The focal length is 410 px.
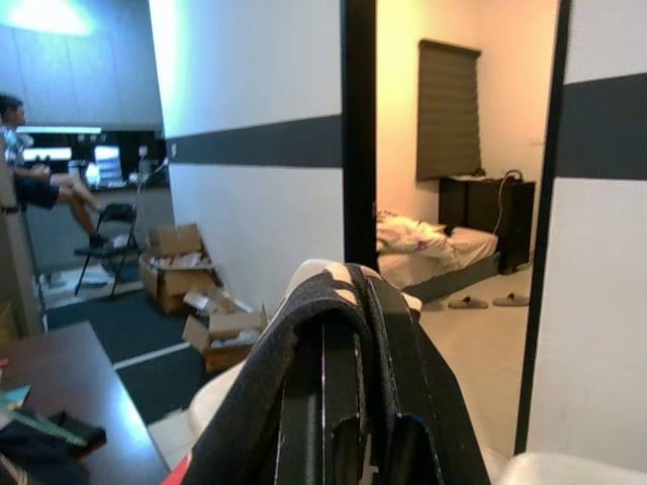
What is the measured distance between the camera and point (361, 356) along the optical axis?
0.069 meters

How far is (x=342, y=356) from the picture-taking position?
6.9cm

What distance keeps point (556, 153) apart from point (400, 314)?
3.207ft

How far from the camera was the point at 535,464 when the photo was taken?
85.6 centimetres

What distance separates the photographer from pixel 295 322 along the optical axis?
0.076 metres

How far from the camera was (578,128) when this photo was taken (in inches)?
33.71

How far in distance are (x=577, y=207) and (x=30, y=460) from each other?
1.108 meters

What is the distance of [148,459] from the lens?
585 mm

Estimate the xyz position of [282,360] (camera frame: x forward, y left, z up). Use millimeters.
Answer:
(71, 7, -22)

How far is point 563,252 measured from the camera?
0.965m

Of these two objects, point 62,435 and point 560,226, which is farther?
point 560,226

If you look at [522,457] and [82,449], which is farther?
[522,457]

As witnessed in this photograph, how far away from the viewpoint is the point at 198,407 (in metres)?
1.004

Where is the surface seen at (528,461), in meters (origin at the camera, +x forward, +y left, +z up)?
(0.864, -0.431, -0.478)

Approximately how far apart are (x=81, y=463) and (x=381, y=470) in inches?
25.92

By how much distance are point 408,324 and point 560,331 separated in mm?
1132

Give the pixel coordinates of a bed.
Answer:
[434, 248]

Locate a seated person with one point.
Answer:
(41, 188)
